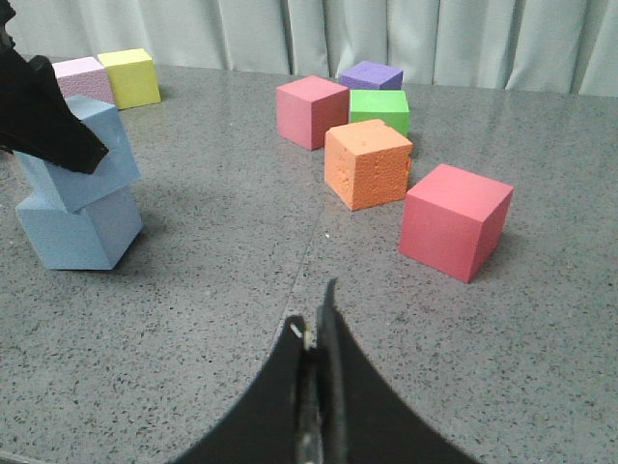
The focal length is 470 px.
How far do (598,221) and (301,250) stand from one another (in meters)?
0.273

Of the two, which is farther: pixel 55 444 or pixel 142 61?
pixel 142 61

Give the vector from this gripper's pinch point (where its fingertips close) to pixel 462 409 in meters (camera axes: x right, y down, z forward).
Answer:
(0.090, 0.080, 0.169)

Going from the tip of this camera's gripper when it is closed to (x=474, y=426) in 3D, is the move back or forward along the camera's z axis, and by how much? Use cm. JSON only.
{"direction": "forward", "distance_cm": 16.0}

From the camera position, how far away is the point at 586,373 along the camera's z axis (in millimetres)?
304

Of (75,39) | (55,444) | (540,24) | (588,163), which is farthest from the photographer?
(75,39)

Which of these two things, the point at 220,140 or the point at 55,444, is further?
the point at 220,140

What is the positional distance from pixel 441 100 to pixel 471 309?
0.408 m

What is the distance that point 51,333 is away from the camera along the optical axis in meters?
0.336

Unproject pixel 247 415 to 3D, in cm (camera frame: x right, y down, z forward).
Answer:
(-0.9, 3.0, 7.3)

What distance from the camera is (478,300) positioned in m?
0.357

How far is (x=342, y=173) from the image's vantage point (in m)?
0.451

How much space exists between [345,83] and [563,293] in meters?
0.350

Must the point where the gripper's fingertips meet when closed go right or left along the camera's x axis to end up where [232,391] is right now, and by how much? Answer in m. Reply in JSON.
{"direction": "left", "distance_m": 0.049}

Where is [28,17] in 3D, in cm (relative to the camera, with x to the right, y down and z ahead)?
(-47.7, -34.8, 82.3)

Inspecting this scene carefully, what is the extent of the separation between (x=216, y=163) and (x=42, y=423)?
313mm

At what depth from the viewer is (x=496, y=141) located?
570 millimetres

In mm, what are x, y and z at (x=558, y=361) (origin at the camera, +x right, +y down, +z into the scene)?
(165, 91, 313)

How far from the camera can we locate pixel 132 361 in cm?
31.5

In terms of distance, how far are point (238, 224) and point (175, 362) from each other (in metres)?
0.154

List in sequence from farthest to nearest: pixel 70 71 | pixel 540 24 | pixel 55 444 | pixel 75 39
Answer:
pixel 75 39 → pixel 540 24 → pixel 70 71 → pixel 55 444

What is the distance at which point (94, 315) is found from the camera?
1.142 feet

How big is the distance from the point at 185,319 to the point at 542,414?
0.780ft

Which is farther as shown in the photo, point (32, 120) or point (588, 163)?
point (588, 163)

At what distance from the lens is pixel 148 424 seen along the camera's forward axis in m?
0.279

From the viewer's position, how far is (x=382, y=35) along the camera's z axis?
70.6 cm

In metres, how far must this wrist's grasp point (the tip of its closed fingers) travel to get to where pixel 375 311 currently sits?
0.239
